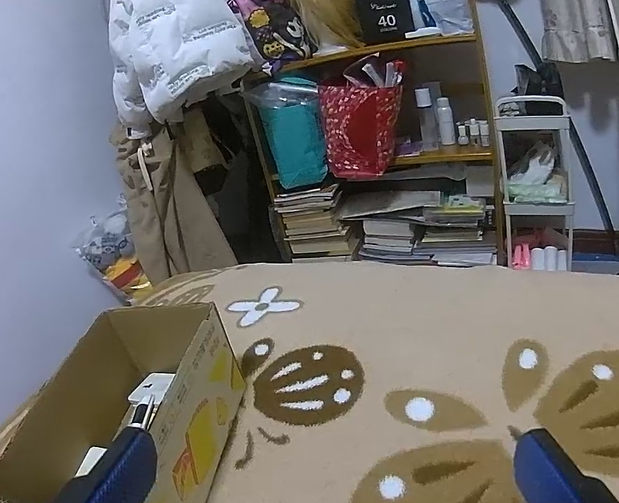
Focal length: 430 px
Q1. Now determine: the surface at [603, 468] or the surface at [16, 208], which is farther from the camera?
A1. Seen from the camera, of the surface at [603, 468] and the surface at [16, 208] the further one is the surface at [16, 208].

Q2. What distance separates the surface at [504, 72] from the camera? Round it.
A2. The surface at [504, 72] appears at a camera distance of 116 centimeters.

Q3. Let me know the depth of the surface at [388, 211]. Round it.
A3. Seen from the camera, the surface at [388, 211] lies at a depth of 125 centimeters.

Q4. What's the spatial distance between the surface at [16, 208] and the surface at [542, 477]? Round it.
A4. Straight-line distance, the surface at [16, 208] to the surface at [542, 477]: 148 centimeters.

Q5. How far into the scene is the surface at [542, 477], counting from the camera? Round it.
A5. From the look of it, the surface at [542, 477] is 8 centimeters from the camera.

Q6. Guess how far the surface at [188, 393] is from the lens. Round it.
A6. From the look of it, the surface at [188, 393] is 32 centimeters from the camera.

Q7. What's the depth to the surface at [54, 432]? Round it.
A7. Along the camera's viewing axis, the surface at [54, 432] is 32 centimeters out.

